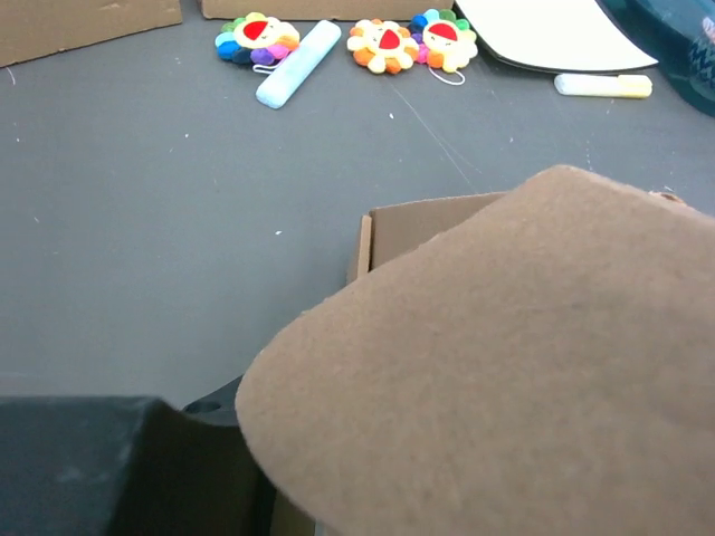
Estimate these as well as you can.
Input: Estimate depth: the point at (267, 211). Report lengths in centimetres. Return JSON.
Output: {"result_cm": 29.9}
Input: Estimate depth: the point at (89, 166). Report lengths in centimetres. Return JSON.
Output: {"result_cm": 28.7}
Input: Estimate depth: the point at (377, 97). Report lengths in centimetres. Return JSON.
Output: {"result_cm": 38.5}
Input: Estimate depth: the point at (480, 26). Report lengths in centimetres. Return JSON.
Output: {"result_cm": 45.3}
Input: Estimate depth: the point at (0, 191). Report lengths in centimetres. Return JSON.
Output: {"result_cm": 26.4}
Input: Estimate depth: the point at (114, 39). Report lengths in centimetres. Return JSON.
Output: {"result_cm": 35.1}
